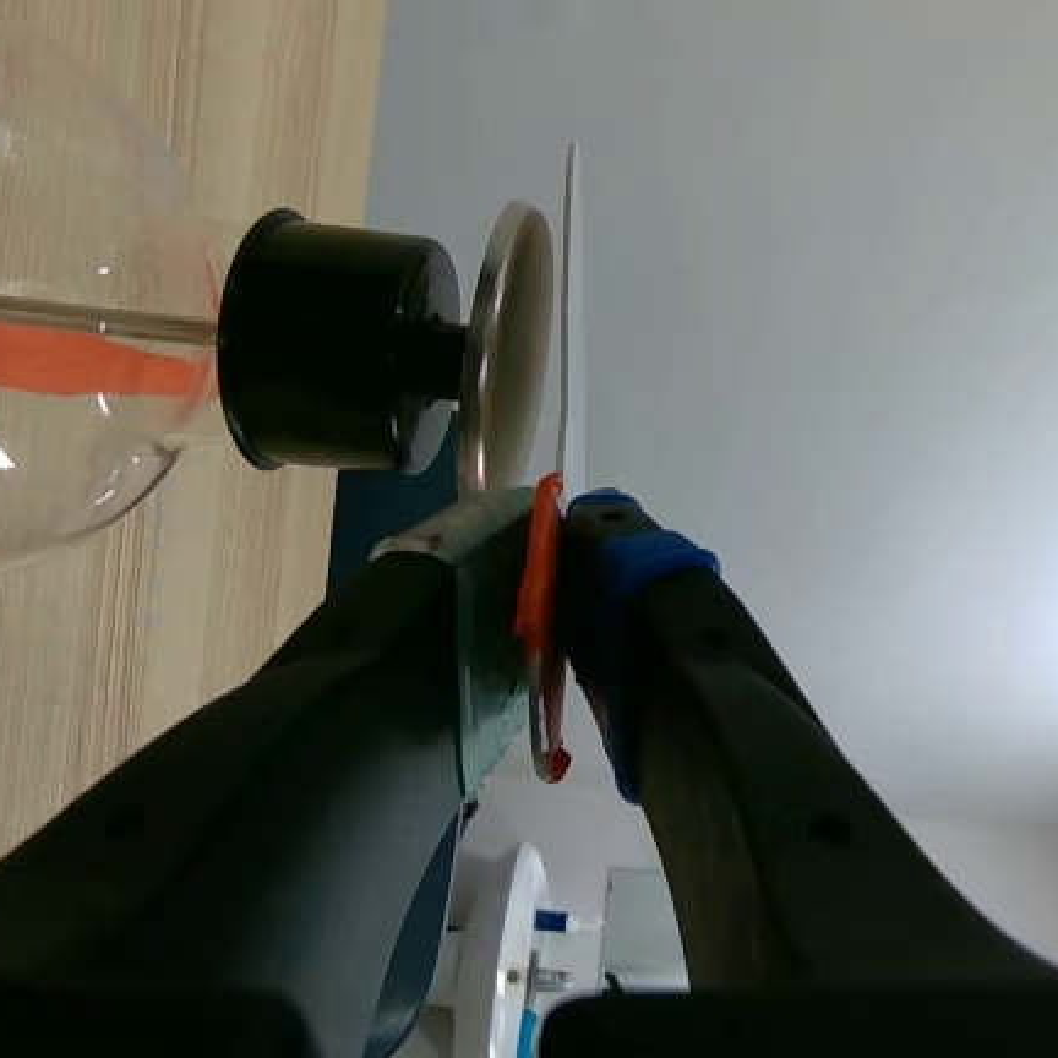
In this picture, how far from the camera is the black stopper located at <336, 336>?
13.3 centimeters or so.

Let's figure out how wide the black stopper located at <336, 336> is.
Around 3.4 centimeters across.

